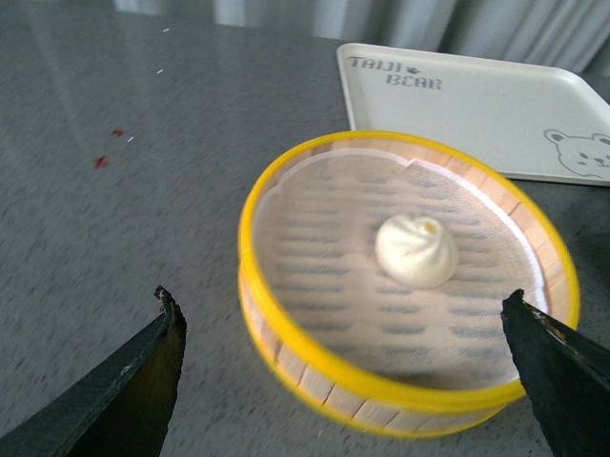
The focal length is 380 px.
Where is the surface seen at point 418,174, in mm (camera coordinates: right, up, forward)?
(100, 52, 334)

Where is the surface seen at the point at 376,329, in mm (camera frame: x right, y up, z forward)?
(45, -60, 239)

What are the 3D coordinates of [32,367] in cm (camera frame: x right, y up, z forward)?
(-16.2, -7.9, 22.5)

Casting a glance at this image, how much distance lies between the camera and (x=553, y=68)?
61.6 cm

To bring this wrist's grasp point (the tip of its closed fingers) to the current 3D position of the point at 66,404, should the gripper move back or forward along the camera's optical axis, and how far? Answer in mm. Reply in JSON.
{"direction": "back", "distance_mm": 38}

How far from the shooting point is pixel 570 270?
0.249 meters

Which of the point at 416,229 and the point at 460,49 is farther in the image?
the point at 460,49

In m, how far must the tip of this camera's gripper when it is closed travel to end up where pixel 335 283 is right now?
0.156

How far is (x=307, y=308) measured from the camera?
24.2cm

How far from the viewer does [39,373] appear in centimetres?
22.2

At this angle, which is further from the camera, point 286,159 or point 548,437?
point 286,159

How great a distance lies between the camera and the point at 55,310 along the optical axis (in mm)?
248

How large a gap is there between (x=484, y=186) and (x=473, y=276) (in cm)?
8.0

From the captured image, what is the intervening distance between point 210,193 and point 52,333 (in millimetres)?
159

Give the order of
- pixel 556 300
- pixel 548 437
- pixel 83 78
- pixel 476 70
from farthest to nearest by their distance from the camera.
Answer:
1. pixel 476 70
2. pixel 83 78
3. pixel 556 300
4. pixel 548 437

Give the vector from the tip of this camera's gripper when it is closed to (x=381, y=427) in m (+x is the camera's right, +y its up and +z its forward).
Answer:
(0.035, -0.088, 0.112)

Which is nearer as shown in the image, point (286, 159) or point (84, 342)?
point (84, 342)

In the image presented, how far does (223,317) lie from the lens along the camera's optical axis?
0.857ft

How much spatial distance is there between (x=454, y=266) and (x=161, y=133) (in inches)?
11.93

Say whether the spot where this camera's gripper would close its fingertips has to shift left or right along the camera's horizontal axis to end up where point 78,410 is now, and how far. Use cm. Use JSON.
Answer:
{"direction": "left", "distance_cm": 4.6}

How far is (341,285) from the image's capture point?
10.11 inches

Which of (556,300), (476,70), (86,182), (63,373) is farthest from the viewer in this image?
(476,70)

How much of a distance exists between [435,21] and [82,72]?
498 millimetres

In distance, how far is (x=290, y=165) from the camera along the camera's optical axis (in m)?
0.286

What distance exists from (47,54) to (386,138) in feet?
1.404

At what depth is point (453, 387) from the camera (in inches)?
8.52

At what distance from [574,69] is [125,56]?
711 millimetres
